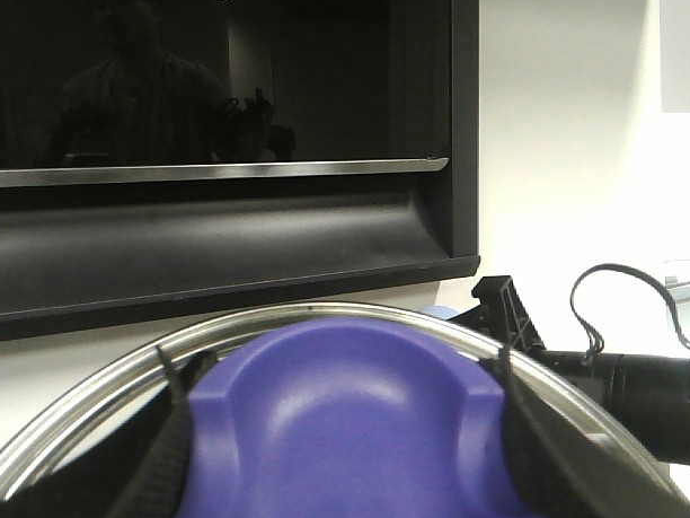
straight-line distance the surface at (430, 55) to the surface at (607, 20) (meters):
0.32
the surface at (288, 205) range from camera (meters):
0.55
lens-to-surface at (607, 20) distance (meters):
0.73
